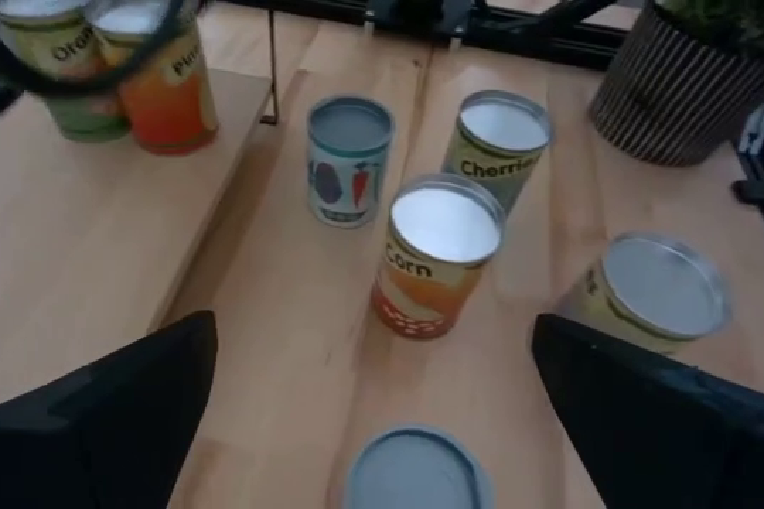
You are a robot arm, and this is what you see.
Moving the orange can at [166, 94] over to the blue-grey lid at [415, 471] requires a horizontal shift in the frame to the right.
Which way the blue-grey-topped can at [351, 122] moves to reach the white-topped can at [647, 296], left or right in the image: right.
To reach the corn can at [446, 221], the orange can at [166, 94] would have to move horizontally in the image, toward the right.
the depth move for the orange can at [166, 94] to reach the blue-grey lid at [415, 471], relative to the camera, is closer
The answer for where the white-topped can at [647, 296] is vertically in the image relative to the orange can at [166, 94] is down.
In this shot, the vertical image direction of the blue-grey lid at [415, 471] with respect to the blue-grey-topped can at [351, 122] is down.
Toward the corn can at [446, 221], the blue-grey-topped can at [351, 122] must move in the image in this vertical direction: down.
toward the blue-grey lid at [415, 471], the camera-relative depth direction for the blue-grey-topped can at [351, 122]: closer
